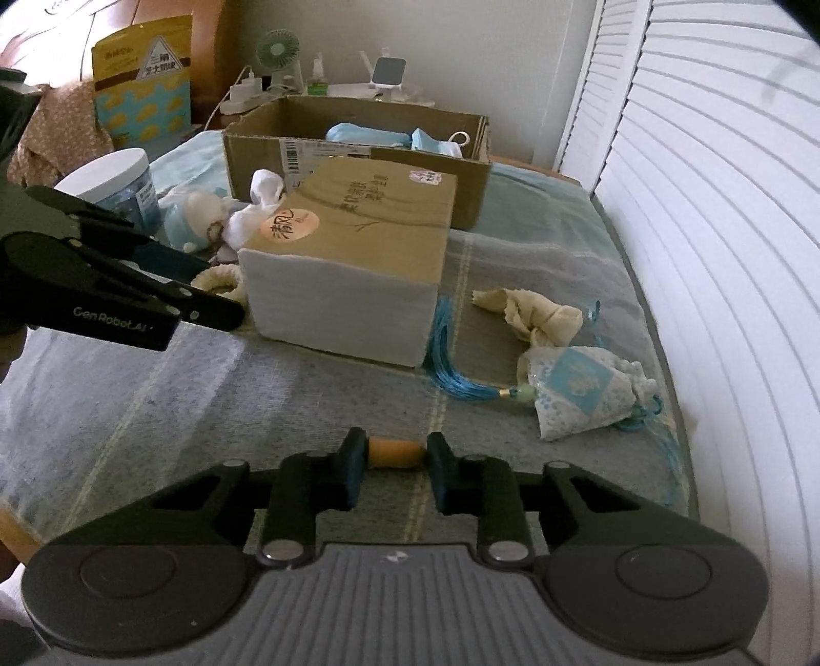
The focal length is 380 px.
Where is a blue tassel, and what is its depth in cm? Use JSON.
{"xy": [454, 384], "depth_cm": 18.9}
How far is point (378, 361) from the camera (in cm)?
20.0
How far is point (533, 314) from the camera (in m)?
0.20
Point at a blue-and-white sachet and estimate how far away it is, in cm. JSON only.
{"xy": [579, 397], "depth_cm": 17.1}
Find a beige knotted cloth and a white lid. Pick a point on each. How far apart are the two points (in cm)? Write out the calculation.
Beige knotted cloth: pixel (533, 315), depth ≈ 20.1 cm
White lid: pixel (120, 177), depth ≈ 21.3 cm
Difference in the image plane ≈ 30.9 cm
Depth difference = 21.3 − 20.1 = 1.2 cm
Straight-line distance = √(difference in the image plane² + depth difference²) = √(30.9² + 1.2²) = 30.9 cm
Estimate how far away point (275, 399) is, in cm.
18.1
